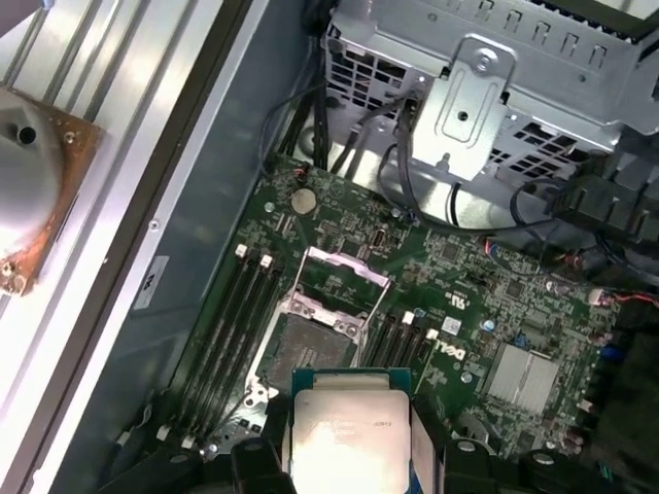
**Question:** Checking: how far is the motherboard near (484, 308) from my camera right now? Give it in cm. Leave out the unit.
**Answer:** 32.2

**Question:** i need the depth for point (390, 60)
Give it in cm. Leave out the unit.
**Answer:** 25.5

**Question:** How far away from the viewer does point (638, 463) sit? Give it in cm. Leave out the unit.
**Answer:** 25.6

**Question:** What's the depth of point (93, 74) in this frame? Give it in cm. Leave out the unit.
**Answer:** 35.6

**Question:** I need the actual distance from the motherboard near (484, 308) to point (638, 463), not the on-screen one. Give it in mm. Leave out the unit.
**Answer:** 133

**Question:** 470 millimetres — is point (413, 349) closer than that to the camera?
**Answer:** Yes

